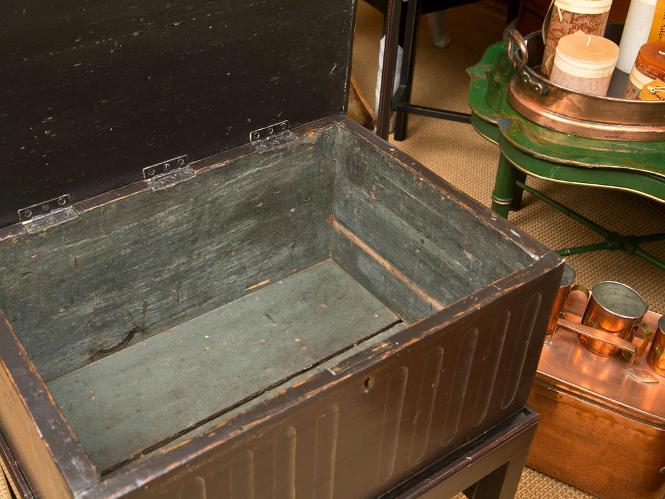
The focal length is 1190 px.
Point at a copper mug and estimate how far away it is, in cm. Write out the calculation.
Location: (612, 315)
Endpoints: (597, 353), (625, 285)
Apparent size = √((625 − 597)² + (353 − 285)²) = 74 px
True size ≈ 8.6 cm
Distance from the camera = focal length × true size / apparent size = 1190 × 8.6 / 74 = 138.3 cm
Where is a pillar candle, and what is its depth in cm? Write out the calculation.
Location: (584, 63)
Endpoints: (554, 64), (615, 61)
Apparent size = √((615 − 554)² + (64 − 61)²) = 61 px
True size ≈ 7.5 cm
Distance from the camera = focal length × true size / apparent size = 1190 × 7.5 / 61 = 146.3 cm
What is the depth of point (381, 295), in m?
1.32
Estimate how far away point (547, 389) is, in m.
1.35
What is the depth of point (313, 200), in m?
1.31
